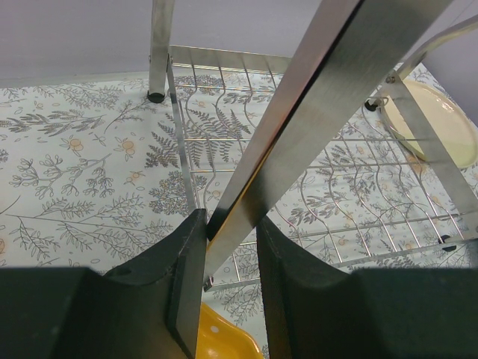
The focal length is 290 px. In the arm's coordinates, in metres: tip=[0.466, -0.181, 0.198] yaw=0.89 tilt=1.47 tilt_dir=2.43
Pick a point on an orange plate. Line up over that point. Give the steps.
Orange plate: at (221, 340)
Where the gripper would land: (180, 293)
Error right in the image: about 0.026 m
Error up in the image: about -0.046 m
Image right, in the arm's axes = (cos(yaw), sin(yaw)) = (cos(0.89), sin(0.89)) = (0.629, 0.777)
Image up, in the arm's axes = (-sin(yaw), cos(yaw)) = (-0.777, 0.629)
Move = error right * image right + error up * image up = 0.026 * (0.629, 0.777) + (-0.046) * (-0.777, 0.629) = (0.052, -0.009) m
Goal = tip + move = (0.466, -0.181) + (0.052, -0.009) = (0.518, -0.190) m
Length of the move = sqrt(0.052^2 + (-0.009)^2) = 0.053 m
Already lined up (within 0.02 m)? 0.053 >= 0.02, so no
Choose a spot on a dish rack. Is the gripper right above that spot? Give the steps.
Dish rack: at (369, 205)
Where the gripper would land: (180, 293)
Error right in the image: about 0.252 m
Error up in the image: about 0.135 m
Image right, in the arm's axes = (cos(yaw), sin(yaw)) = (cos(0.89), sin(0.89)) = (0.629, 0.777)
Image up, in the arm's axes = (-sin(yaw), cos(yaw)) = (-0.777, 0.629)
Move = error right * image right + error up * image up = 0.252 * (0.629, 0.777) + 0.135 * (-0.777, 0.629) = (0.054, 0.281) m
Goal = tip + move = (0.466, -0.181) + (0.054, 0.281) = (0.520, 0.100) m
Length of the move = sqrt(0.054^2 + 0.281^2) = 0.286 m
Lined up (within 0.02 m)? 0.286 >= 0.02, so no
